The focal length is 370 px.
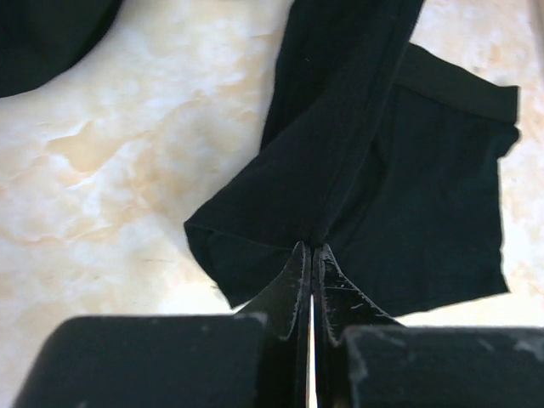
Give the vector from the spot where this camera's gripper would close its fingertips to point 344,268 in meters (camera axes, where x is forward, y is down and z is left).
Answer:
(0.140, 0.032, -0.041)

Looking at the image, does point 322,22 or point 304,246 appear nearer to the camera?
point 304,246

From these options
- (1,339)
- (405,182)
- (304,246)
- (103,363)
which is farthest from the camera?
(405,182)

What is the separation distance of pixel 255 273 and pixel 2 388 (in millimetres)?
164

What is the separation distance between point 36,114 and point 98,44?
0.186ft

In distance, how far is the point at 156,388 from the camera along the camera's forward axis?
0.031 meters

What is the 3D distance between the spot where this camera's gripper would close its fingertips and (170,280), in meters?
0.144

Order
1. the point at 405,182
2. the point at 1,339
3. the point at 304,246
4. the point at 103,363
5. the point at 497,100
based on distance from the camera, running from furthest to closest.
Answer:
the point at 497,100 → the point at 405,182 → the point at 1,339 → the point at 304,246 → the point at 103,363

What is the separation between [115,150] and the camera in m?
0.249

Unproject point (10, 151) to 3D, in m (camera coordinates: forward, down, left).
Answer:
(0.236, -0.031, 0.155)

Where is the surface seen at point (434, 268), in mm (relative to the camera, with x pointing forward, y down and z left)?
(306, 56, -142)

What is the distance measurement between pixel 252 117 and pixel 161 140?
6.5 cm

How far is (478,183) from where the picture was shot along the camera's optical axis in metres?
0.318

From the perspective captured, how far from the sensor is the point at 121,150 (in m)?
0.250

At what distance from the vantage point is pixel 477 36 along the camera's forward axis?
0.317 m

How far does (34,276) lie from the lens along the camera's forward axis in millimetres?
240

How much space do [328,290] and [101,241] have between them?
7.82 inches

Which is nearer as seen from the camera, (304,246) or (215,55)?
(304,246)

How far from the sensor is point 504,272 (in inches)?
12.96

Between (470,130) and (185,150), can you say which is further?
(470,130)

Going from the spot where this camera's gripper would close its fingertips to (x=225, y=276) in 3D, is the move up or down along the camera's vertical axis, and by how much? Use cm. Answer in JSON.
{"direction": "down", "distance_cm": 3.2}

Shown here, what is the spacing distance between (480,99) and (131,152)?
0.296m

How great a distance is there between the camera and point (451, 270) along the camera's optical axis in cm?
31.1

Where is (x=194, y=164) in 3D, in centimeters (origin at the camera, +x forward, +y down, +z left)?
(26.1, -2.7, 5.3)

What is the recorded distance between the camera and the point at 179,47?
0.843ft

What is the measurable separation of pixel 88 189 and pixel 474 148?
1.015ft

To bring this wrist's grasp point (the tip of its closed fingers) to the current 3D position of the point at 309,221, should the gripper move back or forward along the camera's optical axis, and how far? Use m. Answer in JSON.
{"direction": "forward", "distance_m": 0.024}
